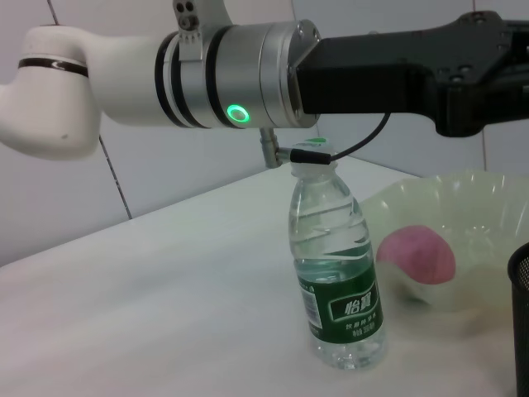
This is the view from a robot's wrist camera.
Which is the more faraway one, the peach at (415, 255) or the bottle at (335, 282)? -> the peach
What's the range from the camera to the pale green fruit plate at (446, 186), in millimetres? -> 542 mm
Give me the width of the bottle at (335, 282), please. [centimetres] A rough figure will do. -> 6 cm
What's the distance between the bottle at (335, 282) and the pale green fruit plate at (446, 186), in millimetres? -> 247 mm
